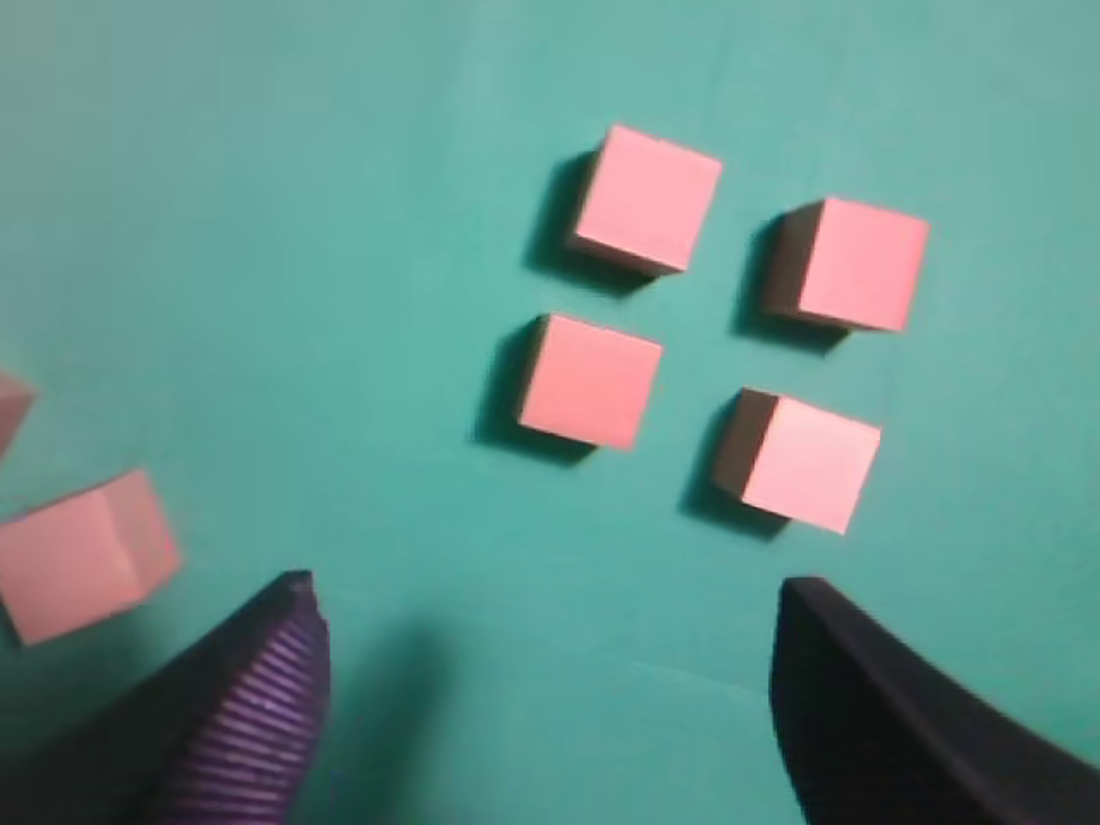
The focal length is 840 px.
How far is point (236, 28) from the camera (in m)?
0.23
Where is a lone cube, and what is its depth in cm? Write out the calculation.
Location: (83, 552)
Endpoints: (60, 498), (106, 615)
Apparent span = sqrt((106 - 60)^2 + (615 - 498)^2) = 126 px
Physical span ≈ 3.1 cm
Depth = focal length * physical span / apparent span = 840 * 3.1 / 126 = 20.7 cm
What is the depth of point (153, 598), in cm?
23.5
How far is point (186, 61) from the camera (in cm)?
23.0
